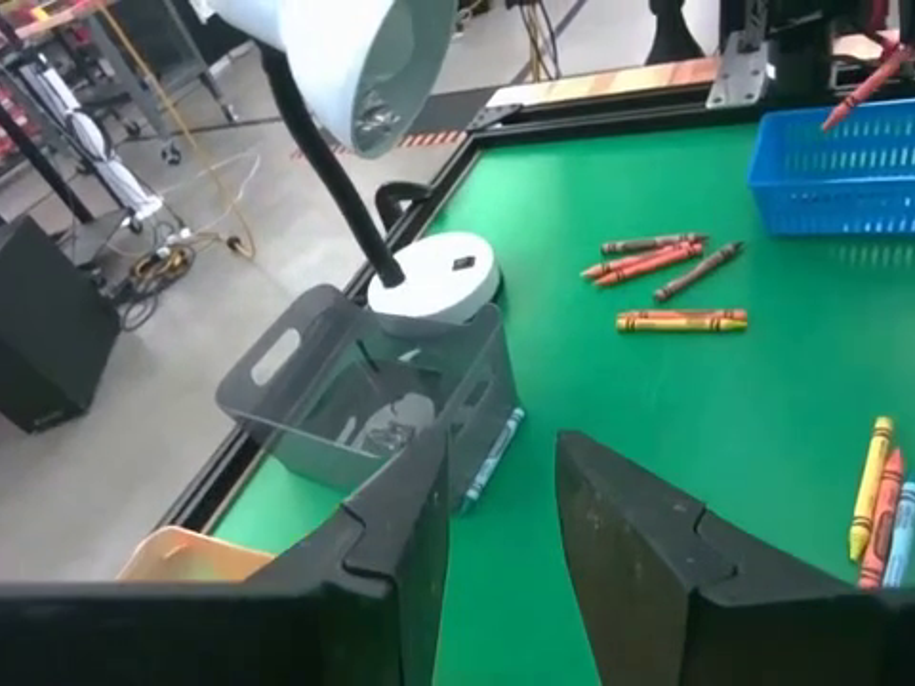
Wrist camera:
the blue crayon seen at (910, 494) forward separation from the fingertips along the gripper's pointing direction: 7.0 inches
end effector tip to the orange crayon seen at (875, 553) distance: 11.5 inches
TCP approach offset of the grey bin seen at (338, 387): 15.9 inches
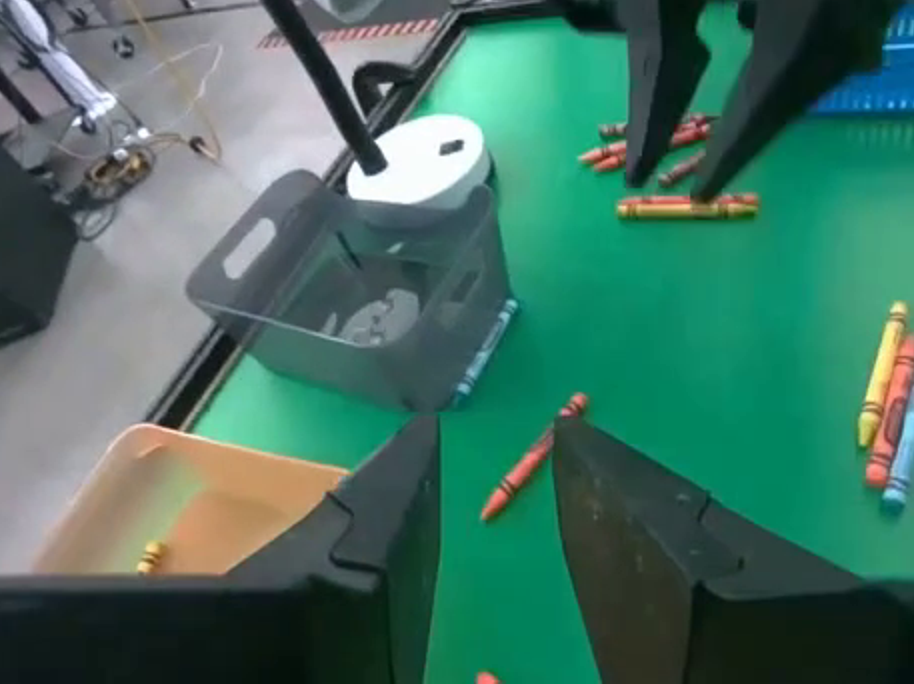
the grey bin seen at (361, 303) forward separation from the fingertips along the gripper's pointing direction: 15.1 inches
end effector tip to the orange crayon seen at (907, 355) distance: 12.6 inches
